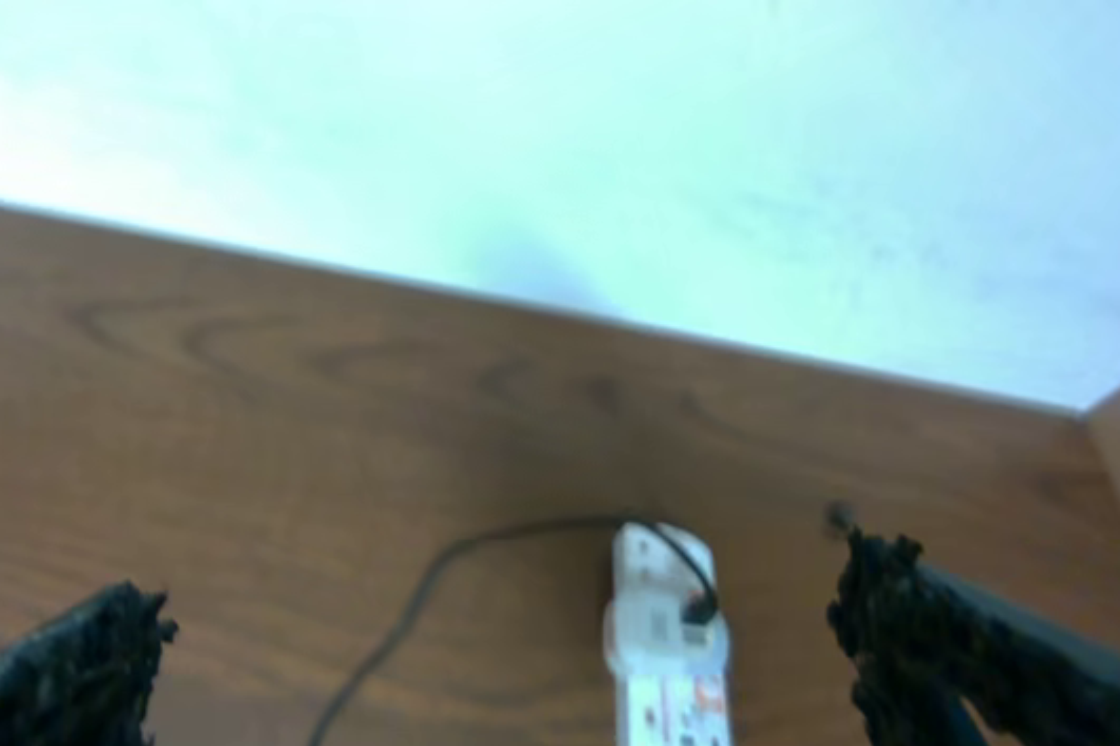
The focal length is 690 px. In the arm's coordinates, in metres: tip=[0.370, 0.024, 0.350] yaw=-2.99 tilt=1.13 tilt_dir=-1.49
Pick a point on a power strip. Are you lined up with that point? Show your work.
Power strip: at (667, 656)
Spot straight below the gripper: below the image
Offset right in the image ≈ 0.159 m
Offset up in the image ≈ 0.094 m
Image right, in the arm's axes = (cos(yaw), sin(yaw)) = (cos(-2.99), sin(-2.99)) = (-0.989, -0.151)
Image up, in the arm's axes = (-sin(yaw), cos(yaw)) = (0.151, -0.989)
Move = offset right × image right + offset up × image up = 0.159 × (-0.989, -0.151) + 0.094 × (0.151, -0.989) = (-0.143, -0.117) m
New position = tip + move = (0.370, 0.024) + (-0.143, -0.117) = (0.227, -0.093) m
Distance to move = √((-0.143)² + (-0.117)²) = 0.185 m
Lined up (within 0.02 m)? 0.185 ≥ 0.02, so no
